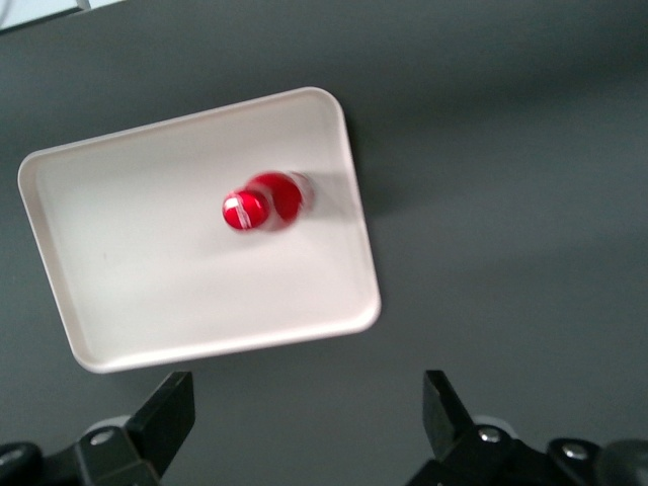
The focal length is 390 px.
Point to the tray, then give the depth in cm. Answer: 151,294, 43.3 cm
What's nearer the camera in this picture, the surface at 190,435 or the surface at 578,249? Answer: The surface at 578,249 is in front.
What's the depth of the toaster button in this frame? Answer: I can't tell, because I don't see any toaster button.
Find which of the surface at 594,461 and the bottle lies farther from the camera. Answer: The bottle.
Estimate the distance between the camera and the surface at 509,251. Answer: 39.6 cm, roughly.
